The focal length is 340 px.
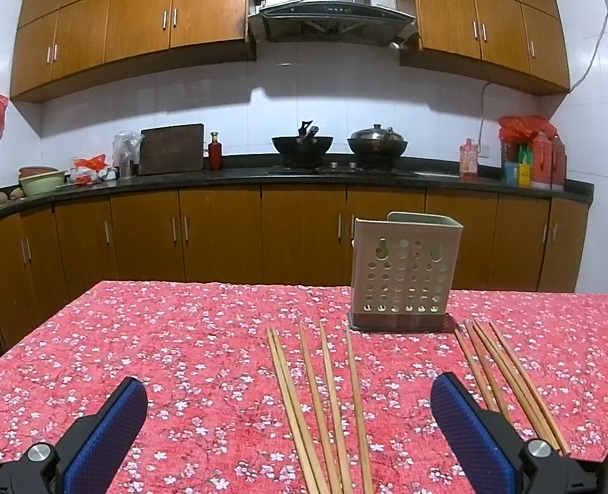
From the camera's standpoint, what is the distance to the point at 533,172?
174.1 cm

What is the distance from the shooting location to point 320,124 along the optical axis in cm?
195.8

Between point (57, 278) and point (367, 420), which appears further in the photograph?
point (57, 278)

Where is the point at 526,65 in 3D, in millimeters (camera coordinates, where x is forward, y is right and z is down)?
(1523, 1343, -1134)

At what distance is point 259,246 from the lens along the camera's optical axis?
5.076 ft

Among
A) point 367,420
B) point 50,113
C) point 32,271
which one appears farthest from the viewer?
point 50,113

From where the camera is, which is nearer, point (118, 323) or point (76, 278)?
point (118, 323)

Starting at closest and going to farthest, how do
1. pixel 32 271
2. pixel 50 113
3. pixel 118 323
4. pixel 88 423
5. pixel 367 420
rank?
pixel 88 423 < pixel 367 420 < pixel 118 323 < pixel 32 271 < pixel 50 113

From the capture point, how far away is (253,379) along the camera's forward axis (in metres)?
0.319

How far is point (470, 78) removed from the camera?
1.892 meters

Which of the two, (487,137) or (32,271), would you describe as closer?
(32,271)

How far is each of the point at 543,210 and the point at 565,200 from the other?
191 millimetres

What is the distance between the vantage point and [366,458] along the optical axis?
0.218 m

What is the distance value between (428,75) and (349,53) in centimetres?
51.5

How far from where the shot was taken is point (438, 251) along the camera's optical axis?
0.394 metres

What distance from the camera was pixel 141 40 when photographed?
4.760 ft

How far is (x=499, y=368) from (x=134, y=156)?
2.133 m

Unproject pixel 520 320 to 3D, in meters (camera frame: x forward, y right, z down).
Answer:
(0.445, 0.338, 0.105)

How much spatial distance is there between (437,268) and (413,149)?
1.802 metres

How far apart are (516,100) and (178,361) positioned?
2.568 m

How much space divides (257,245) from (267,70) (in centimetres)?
112.0

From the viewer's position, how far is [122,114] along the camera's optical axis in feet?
6.204

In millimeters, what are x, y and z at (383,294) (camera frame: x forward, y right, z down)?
(412, 99, 57)
